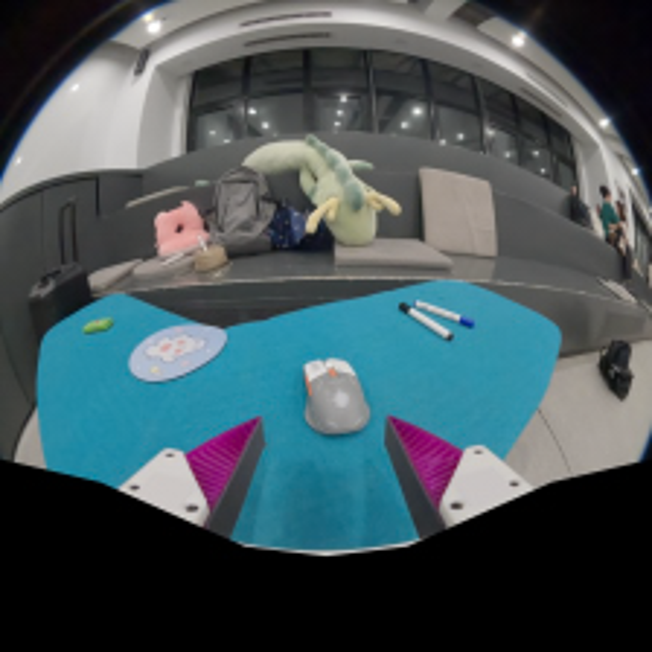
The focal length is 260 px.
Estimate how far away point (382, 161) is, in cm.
154.1
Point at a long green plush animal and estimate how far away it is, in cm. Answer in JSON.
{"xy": [350, 208], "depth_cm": 90.9}
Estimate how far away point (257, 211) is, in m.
1.077
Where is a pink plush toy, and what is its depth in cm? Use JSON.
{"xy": [179, 228], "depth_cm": 115.6}
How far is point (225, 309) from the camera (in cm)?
81.4
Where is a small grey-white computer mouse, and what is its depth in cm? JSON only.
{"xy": [336, 403], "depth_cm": 25.7}
